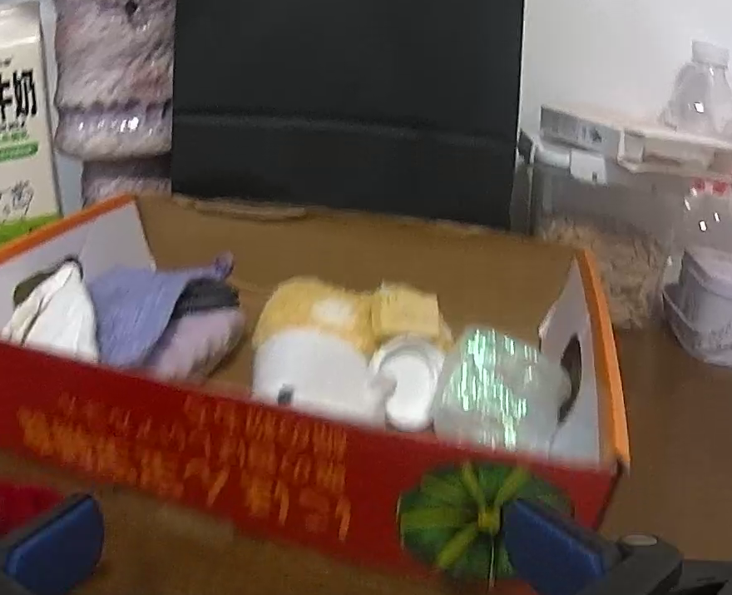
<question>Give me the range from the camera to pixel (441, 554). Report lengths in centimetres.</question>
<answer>Its depth is about 20 centimetres.</answer>
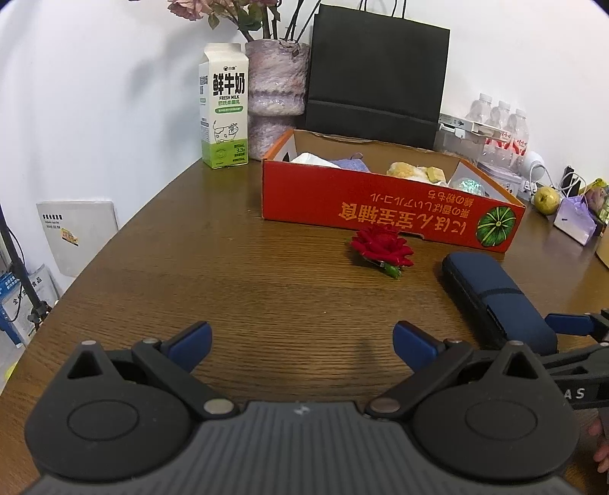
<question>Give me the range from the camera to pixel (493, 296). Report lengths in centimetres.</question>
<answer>Its depth is about 19 centimetres.</answer>
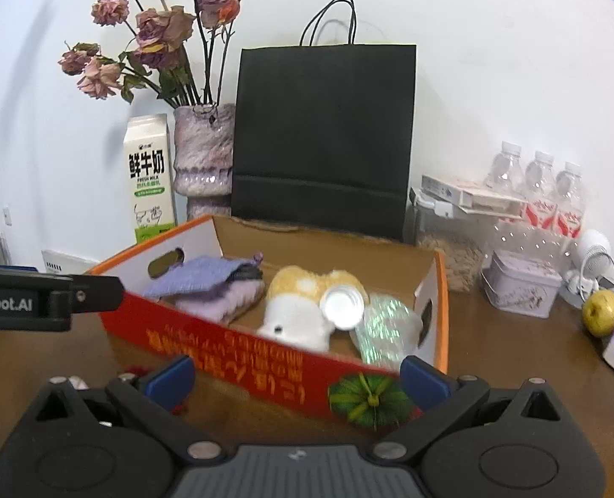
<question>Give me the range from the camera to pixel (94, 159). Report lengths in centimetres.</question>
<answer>Its depth is about 67 centimetres.</answer>
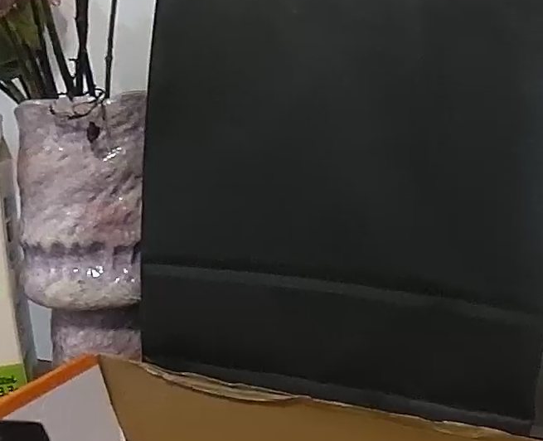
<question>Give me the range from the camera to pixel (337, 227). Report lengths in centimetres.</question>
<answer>Its depth is about 34 centimetres.</answer>
